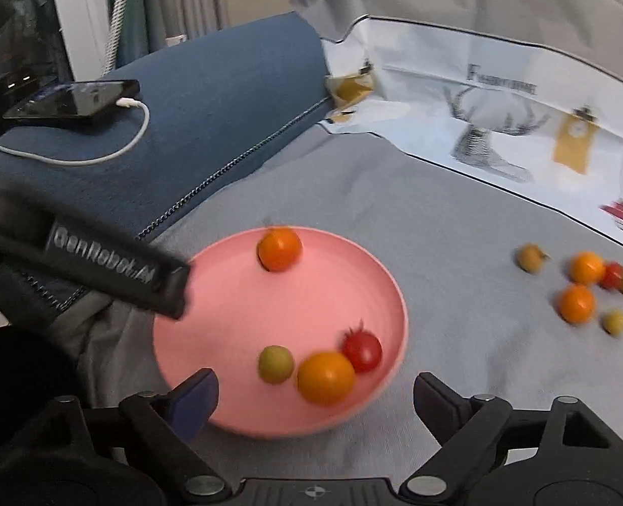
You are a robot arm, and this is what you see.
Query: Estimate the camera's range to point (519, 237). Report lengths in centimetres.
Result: about 38.1 cm
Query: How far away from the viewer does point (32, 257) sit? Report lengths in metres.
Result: about 0.078 m
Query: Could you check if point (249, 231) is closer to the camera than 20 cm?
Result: nope
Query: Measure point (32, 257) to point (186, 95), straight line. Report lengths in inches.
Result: about 13.1 in
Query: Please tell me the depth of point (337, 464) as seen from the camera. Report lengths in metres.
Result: about 0.221 m
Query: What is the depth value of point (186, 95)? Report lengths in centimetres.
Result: about 35.8 cm
